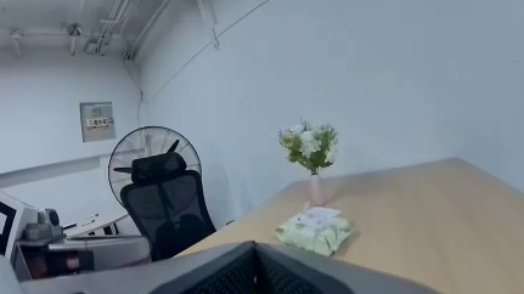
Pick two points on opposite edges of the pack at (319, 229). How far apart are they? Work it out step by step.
Actual span ~ 15.8 cm
Endpoints: (287, 219), (348, 238)
Span in the image = sqrt((348 - 287)**2 + (238 - 219)**2) = 64 px
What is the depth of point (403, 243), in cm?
31.8
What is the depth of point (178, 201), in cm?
107.3
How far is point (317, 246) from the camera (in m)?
0.379
